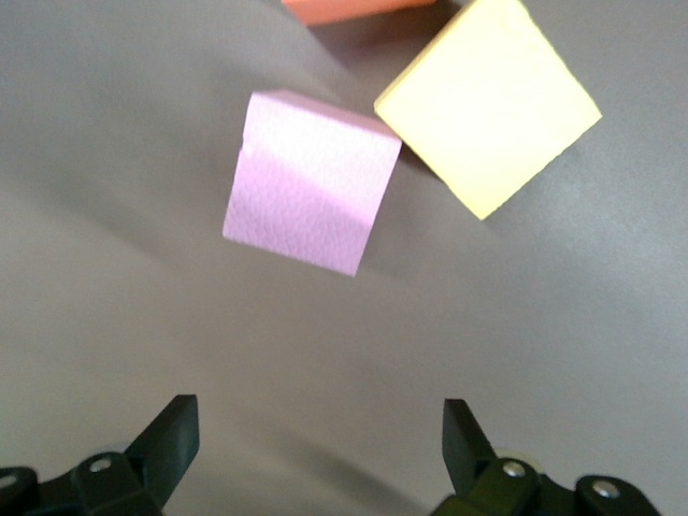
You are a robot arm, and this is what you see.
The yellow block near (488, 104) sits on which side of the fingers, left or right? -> right
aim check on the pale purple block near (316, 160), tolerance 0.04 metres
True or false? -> False.
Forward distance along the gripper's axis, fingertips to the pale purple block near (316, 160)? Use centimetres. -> 0.6
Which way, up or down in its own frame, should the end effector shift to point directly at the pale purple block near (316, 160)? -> up
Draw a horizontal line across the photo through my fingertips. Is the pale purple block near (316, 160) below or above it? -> Above.
